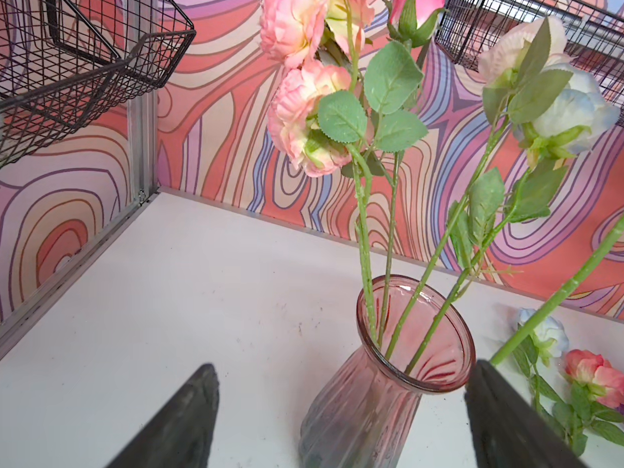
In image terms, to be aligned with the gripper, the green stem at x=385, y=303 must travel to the left.
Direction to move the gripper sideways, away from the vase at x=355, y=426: left.
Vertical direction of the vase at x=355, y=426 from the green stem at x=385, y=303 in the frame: down
